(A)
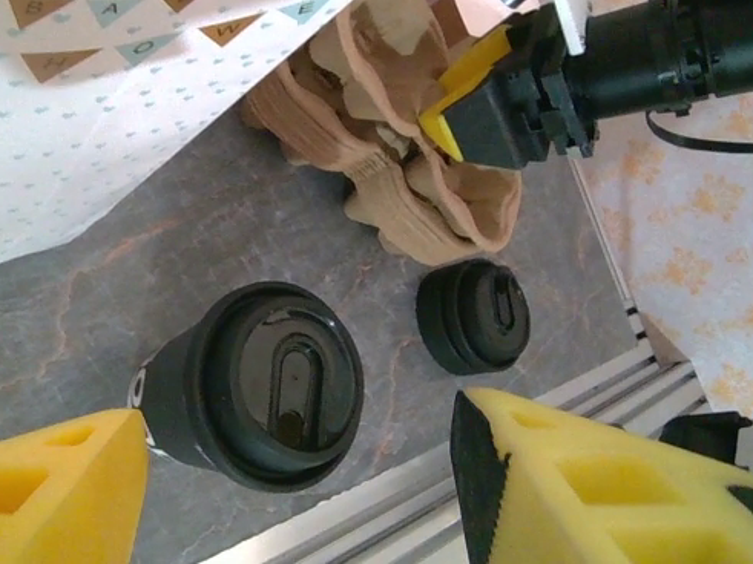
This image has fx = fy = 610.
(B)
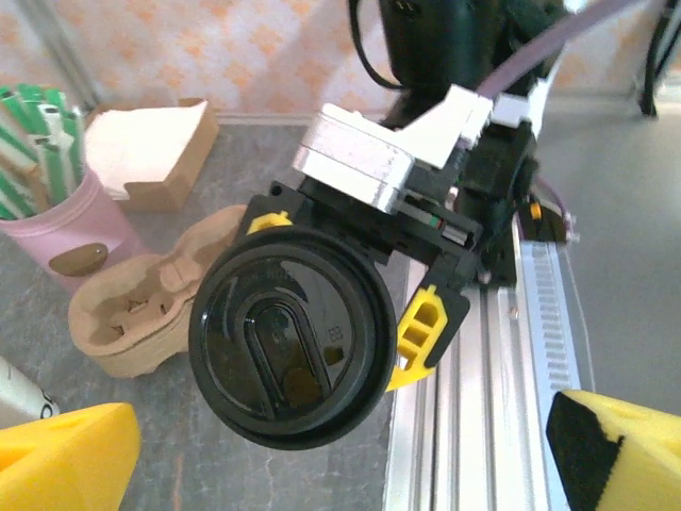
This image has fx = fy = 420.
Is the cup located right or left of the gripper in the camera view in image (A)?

Left.

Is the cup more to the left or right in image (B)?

Left.

